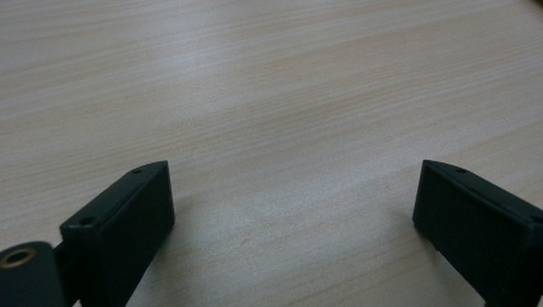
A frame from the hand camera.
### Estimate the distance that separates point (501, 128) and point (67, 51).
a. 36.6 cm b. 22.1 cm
b

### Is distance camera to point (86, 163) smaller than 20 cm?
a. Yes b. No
a

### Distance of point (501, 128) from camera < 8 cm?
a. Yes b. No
b

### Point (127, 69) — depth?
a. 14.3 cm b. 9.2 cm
a

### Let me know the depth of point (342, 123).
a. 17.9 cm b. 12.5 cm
b

